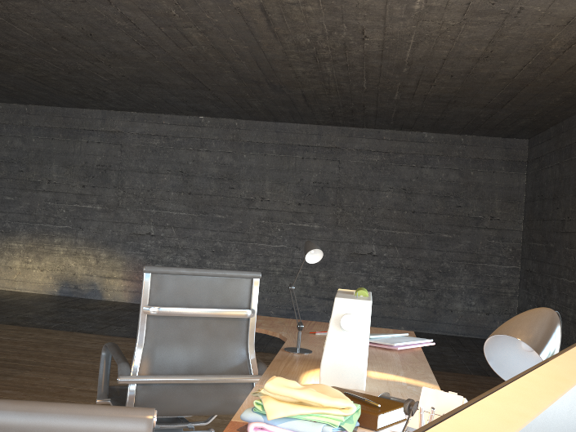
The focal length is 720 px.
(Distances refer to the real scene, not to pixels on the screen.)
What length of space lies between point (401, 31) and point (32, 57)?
144 inches

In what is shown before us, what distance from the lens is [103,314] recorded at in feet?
28.1

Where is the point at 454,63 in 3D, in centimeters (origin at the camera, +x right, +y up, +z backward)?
(127, 117, -546)

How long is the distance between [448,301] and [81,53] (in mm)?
5586

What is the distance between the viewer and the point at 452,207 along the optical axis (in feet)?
30.8

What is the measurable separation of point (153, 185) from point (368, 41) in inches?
214

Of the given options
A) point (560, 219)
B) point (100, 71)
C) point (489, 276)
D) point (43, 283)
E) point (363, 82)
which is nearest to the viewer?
point (363, 82)

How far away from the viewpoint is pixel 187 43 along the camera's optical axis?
554 centimetres

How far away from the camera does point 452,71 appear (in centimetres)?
575

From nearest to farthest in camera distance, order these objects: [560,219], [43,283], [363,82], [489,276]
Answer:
[363,82], [560,219], [489,276], [43,283]

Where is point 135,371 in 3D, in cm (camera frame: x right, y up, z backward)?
(-53, -53, -252)

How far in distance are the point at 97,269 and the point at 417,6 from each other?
6931 mm

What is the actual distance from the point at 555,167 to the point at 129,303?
5.66 m

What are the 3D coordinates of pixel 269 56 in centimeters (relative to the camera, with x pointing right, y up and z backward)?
(-15, 129, -576)

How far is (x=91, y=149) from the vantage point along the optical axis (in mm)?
9920

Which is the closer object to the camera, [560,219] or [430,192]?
[560,219]

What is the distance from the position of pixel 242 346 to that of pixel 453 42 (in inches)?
119

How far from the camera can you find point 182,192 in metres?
9.77

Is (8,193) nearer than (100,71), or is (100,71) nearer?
(100,71)

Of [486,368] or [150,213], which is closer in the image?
[486,368]

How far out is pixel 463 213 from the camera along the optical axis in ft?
30.7

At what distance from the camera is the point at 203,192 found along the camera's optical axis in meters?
9.74

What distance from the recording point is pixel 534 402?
1.37 ft
